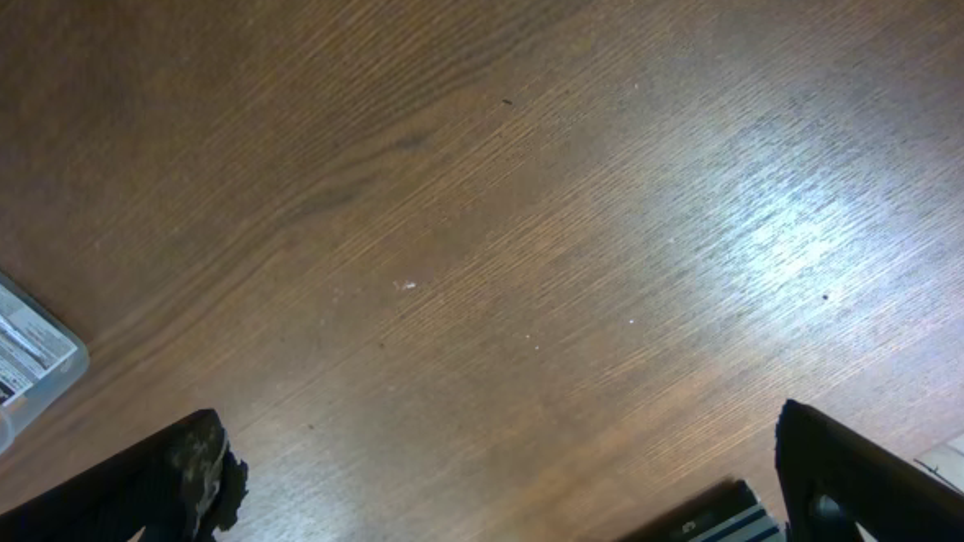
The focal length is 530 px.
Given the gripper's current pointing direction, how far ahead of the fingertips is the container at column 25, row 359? Roughly 15.5 centimetres ahead of the tips.
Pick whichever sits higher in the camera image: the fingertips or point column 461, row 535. The fingertips are higher in the camera image.
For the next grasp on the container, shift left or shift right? Pretty sure it's left.
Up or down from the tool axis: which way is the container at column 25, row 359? Move down.
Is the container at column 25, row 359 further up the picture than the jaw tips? Yes.
